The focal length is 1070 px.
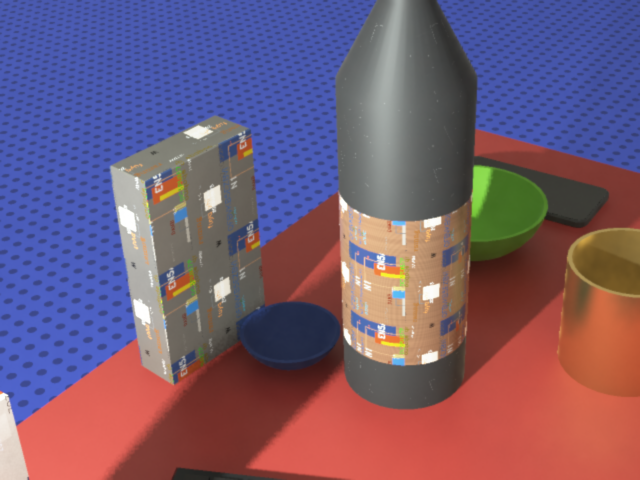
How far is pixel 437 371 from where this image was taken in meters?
0.737

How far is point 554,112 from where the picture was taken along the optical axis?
10.075 feet

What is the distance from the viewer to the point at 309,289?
0.877 m

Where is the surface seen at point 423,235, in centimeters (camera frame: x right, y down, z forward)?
(6.5, -0.3, 67.3)

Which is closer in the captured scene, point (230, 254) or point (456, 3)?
point (230, 254)

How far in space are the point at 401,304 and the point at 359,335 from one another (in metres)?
0.048

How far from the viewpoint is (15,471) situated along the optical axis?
1.683 feet

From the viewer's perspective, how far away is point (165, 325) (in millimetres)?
750

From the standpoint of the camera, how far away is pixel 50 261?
8.226ft

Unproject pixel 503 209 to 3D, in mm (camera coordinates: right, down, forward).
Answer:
(163, -27, 947)

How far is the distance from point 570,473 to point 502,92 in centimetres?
260.4

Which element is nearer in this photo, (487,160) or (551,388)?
(551,388)

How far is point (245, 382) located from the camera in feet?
2.561

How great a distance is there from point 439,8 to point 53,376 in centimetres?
168.4

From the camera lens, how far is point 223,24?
375.6 centimetres

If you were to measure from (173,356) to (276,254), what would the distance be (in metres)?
0.184

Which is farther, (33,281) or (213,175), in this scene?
(33,281)
